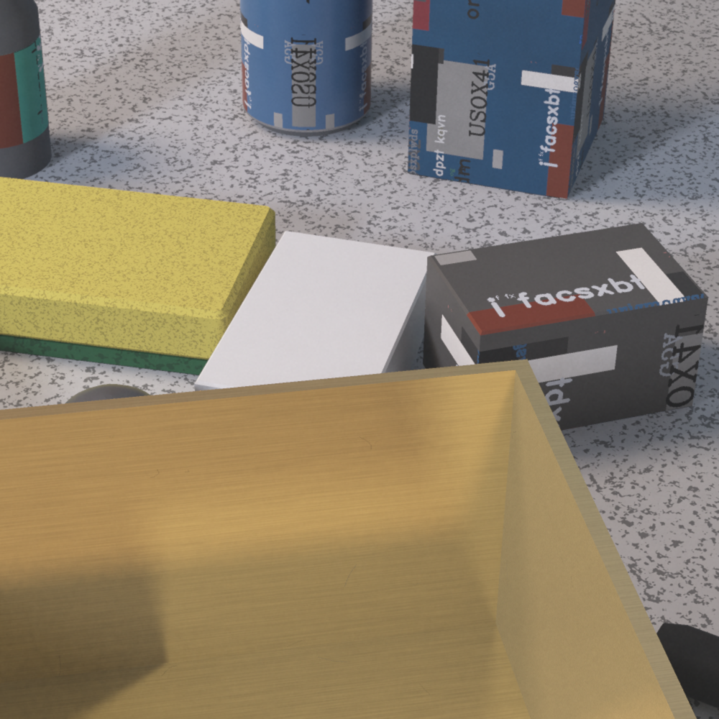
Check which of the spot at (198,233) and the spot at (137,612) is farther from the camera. spot at (198,233)
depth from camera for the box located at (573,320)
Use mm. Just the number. 534
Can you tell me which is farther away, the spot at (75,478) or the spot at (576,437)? spot at (576,437)
